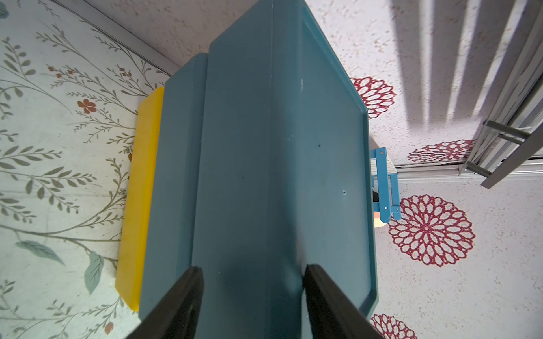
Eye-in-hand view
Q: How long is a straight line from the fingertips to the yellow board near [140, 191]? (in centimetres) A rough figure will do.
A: about 15 cm
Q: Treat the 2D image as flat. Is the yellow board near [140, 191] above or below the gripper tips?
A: above
